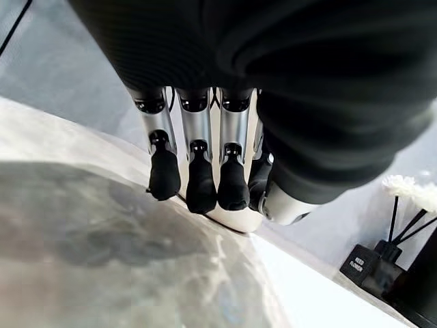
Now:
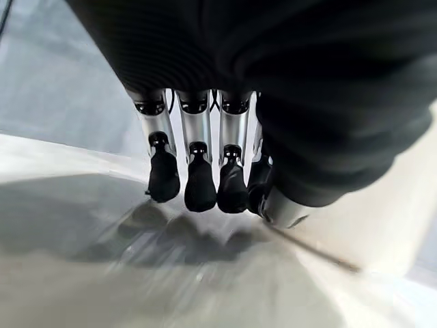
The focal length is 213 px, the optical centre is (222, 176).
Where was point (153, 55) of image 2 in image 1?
on the gripper
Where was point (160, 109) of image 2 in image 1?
on the gripper
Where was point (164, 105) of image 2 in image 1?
on the gripper
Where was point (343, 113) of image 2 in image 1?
on the gripper
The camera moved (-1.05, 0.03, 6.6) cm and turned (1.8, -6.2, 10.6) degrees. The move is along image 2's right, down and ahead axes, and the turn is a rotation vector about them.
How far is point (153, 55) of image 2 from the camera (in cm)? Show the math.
Same point in image 1: it moves with the camera, so can't triangulate
Depth ≈ 5.2 cm
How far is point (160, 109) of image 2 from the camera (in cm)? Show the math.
Same point in image 1: it moves with the camera, so can't triangulate
Depth ≈ 11.0 cm
